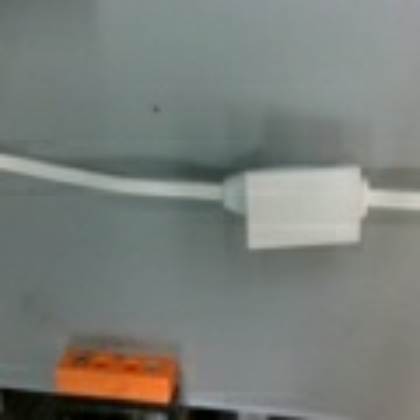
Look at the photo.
The distance from the camera to the small orange block is 10in.
Lengthwise, the small orange block comes in at around 2in.
